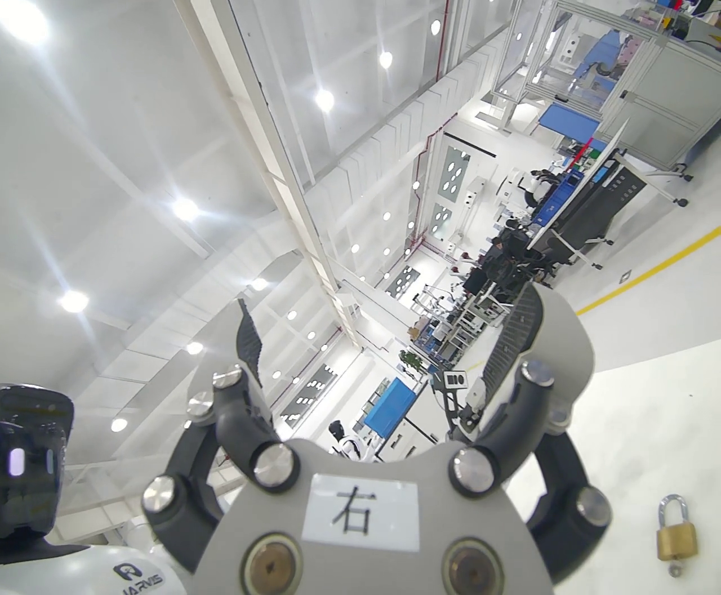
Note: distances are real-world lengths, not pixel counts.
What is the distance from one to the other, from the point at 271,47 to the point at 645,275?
4.344m

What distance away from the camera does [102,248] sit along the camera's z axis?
2.875 metres

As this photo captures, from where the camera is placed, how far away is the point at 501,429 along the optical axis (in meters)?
0.077

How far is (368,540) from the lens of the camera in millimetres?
56

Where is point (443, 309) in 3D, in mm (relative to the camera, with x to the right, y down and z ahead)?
(1996, 651, 6804)

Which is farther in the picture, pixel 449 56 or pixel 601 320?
pixel 449 56

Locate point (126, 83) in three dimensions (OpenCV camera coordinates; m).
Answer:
(-2.227, -1.855, 2.261)

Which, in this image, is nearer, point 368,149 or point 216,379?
point 216,379

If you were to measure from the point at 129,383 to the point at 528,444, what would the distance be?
535.4cm

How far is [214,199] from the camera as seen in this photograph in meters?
3.673

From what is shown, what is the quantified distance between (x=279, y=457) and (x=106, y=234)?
4.049 metres

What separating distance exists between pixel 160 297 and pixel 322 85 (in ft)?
12.659

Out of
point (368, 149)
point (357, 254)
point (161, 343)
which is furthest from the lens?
point (357, 254)

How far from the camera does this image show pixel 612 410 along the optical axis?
0.445 m

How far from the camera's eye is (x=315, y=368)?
7.774 metres

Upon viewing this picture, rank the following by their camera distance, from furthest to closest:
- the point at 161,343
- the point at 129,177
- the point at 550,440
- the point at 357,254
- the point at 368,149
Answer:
the point at 357,254 → the point at 368,149 → the point at 161,343 → the point at 129,177 → the point at 550,440

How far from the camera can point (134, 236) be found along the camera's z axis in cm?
309.9

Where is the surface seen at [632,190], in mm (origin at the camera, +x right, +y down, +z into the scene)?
(2382, -823, 2260)

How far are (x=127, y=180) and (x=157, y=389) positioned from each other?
3.618 metres

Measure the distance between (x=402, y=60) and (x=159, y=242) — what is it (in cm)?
502.8

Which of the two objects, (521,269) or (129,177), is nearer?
(129,177)

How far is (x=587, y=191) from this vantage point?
2583mm

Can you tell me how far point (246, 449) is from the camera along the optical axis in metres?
0.073
